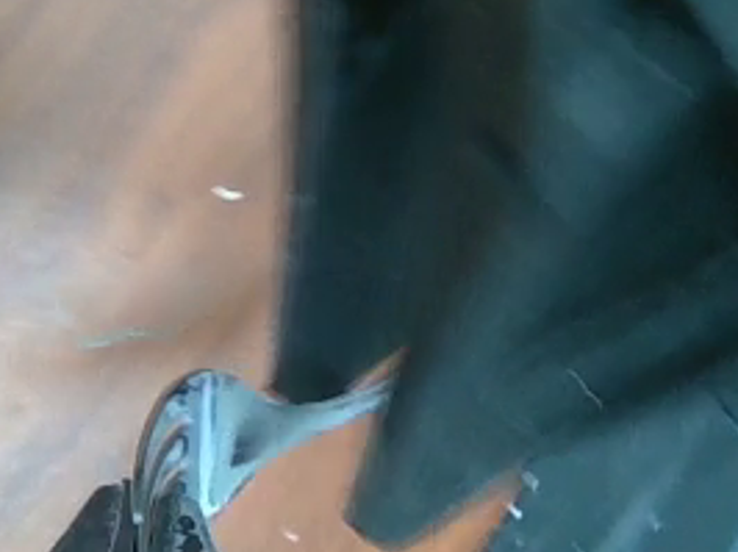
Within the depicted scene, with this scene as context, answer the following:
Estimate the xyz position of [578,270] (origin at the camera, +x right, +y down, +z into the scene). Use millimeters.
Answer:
(25, 0, 138)

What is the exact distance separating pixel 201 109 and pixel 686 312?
212mm

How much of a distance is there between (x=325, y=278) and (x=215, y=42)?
190mm

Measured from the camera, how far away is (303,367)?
0.180 meters

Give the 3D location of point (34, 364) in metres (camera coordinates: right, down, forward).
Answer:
(-0.095, 0.025, 0.296)

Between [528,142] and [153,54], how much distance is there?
0.759ft

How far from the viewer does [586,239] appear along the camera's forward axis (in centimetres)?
13.3

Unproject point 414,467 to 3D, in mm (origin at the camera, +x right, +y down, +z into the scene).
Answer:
(6, 28, 159)

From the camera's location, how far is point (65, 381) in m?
0.302

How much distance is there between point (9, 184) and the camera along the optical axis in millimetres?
294

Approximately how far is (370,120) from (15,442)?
19.1cm

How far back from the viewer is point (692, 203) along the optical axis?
0.446 feet

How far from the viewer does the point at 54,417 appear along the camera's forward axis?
0.299 meters

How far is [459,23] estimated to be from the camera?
0.114 metres

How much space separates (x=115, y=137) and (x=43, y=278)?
4.8 centimetres

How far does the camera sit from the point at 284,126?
353 millimetres

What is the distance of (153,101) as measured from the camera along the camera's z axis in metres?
0.324
